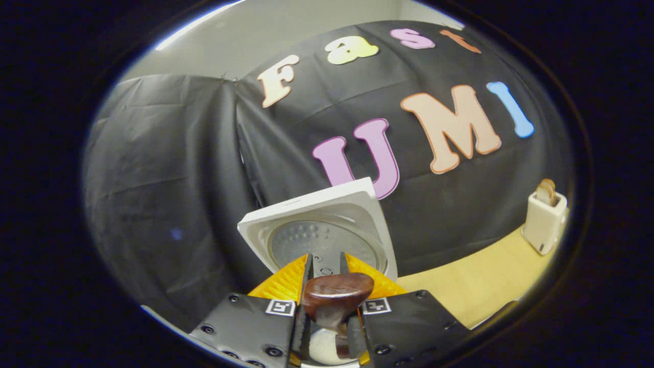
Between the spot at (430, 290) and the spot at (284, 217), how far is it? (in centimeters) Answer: 49.1
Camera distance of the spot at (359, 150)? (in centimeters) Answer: 57.6
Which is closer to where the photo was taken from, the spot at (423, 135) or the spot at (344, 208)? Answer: spot at (344, 208)
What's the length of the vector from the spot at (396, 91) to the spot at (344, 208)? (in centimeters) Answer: 55.7
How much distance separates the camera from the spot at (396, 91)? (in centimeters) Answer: 45.9
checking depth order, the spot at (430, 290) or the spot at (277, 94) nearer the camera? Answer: spot at (430, 290)
